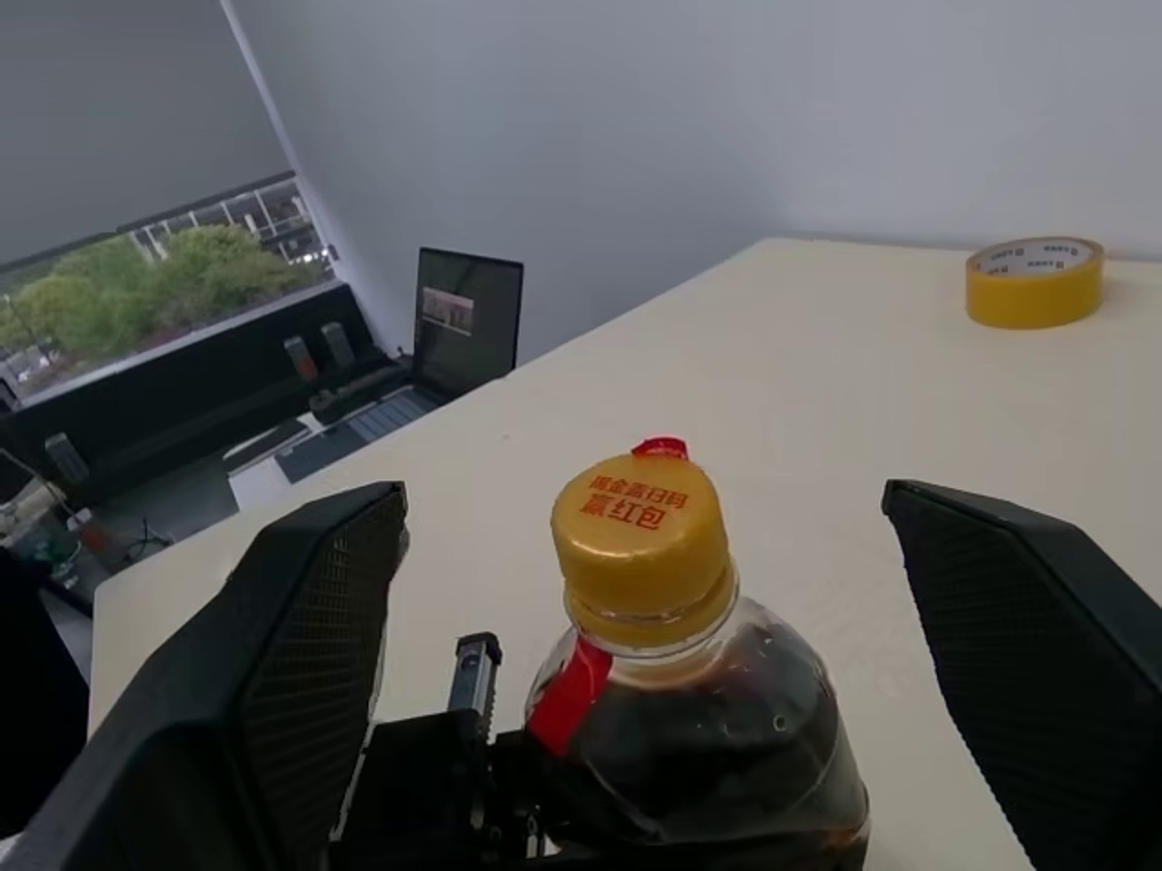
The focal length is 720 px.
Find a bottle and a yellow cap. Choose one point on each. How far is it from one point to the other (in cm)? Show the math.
Bottle: at (683, 724), depth ≈ 11.6 cm
Yellow cap: at (640, 534), depth ≈ 10.2 cm
Gap in the image plane ≈ 3.4 cm
Depth gap = 11.6 − 10.2 = 1.4 cm
Total distance = √(gap in the image plane² + depth gap²) = √(3.4² + 1.4²) = 3.7 cm
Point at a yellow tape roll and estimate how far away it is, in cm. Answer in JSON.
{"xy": [1026, 282], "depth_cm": 49.3}
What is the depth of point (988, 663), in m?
0.079
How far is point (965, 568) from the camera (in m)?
0.083
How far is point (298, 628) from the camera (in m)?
0.067
